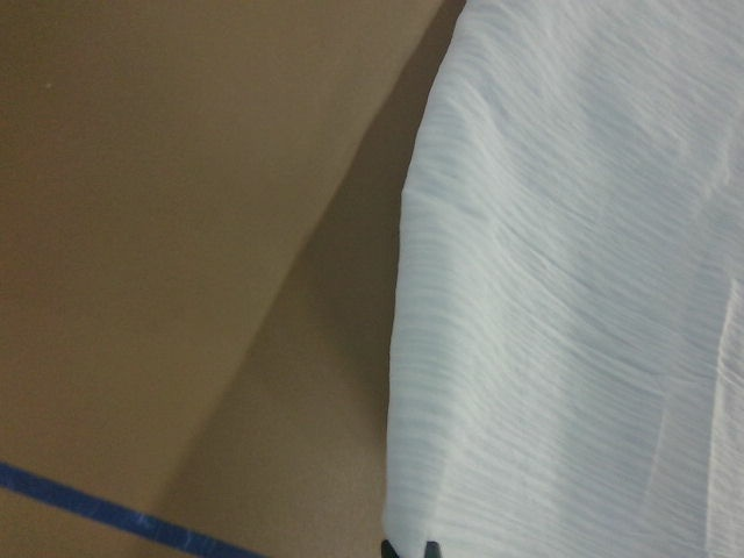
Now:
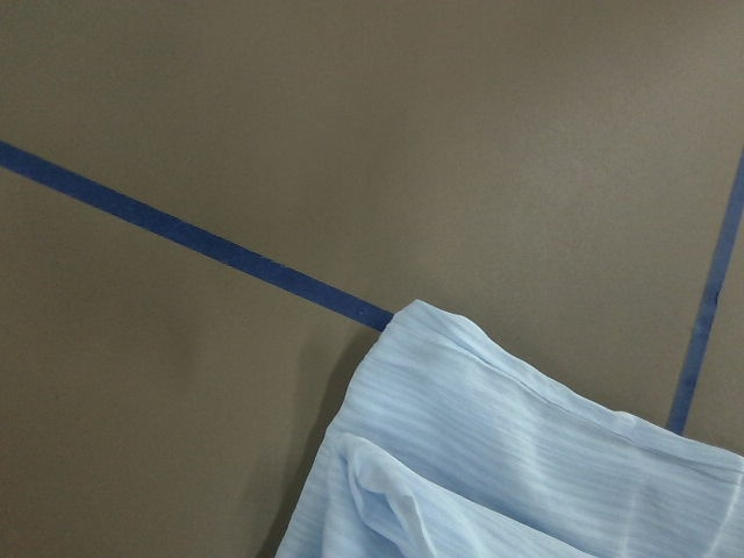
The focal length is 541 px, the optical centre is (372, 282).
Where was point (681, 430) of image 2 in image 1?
out of view
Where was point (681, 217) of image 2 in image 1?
out of view
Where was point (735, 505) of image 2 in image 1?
out of view
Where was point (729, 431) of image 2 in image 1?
out of view
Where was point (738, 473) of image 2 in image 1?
out of view
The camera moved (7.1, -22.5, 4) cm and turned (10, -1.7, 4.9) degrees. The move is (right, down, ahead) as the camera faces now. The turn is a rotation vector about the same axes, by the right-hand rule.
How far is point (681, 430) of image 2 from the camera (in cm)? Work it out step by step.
Same point in image 1: out of view, so can't triangulate
Estimated depth ≈ 26.6 cm
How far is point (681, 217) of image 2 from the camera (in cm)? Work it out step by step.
Same point in image 1: out of view, so can't triangulate
Estimated depth ≈ 27.9 cm
